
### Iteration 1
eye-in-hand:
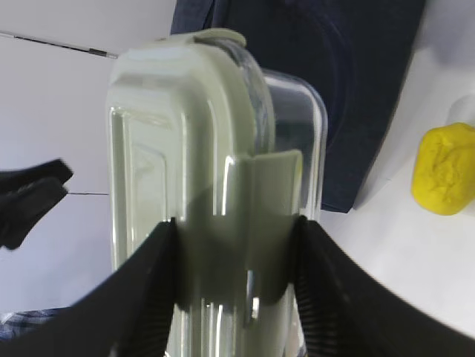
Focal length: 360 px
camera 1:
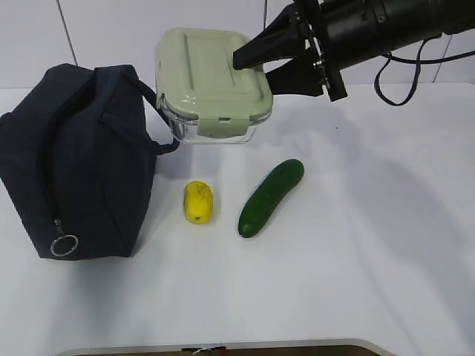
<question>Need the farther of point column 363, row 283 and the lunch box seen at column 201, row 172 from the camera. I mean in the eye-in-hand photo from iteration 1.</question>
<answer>lunch box seen at column 201, row 172</answer>
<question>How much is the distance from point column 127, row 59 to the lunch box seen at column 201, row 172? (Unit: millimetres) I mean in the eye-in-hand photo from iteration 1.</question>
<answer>65</answer>

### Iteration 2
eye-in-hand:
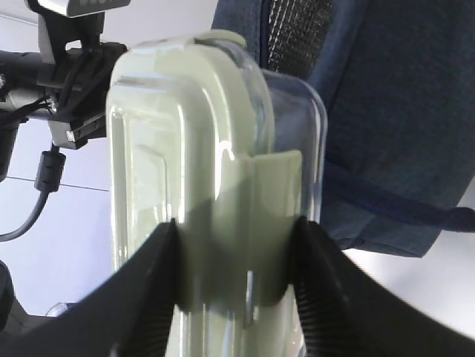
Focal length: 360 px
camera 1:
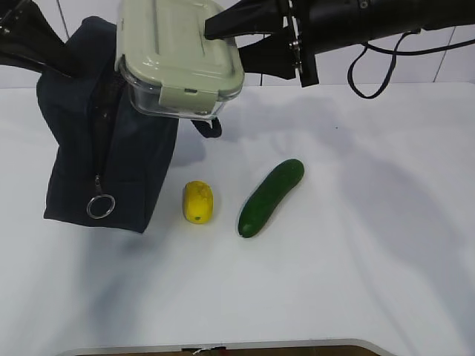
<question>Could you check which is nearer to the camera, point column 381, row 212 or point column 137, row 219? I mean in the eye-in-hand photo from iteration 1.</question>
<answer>point column 137, row 219</answer>
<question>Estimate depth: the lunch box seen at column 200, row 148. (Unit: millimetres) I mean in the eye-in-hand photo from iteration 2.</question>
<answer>99</answer>
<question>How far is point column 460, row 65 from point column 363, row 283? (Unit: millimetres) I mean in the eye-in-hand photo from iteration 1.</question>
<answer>293</answer>
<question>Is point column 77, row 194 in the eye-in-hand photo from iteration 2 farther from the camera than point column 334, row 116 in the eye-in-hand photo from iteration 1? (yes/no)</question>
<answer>yes</answer>
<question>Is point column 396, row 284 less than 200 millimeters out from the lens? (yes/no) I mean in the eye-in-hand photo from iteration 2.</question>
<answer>no</answer>
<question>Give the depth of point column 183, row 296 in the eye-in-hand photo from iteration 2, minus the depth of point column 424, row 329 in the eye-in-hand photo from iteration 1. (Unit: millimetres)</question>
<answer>45</answer>
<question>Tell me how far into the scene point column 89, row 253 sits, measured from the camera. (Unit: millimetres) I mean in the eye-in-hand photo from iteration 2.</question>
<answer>1012</answer>
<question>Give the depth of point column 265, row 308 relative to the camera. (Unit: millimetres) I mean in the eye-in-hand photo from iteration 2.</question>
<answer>104</answer>
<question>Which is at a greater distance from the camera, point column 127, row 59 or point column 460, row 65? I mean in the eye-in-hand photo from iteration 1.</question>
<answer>point column 460, row 65</answer>
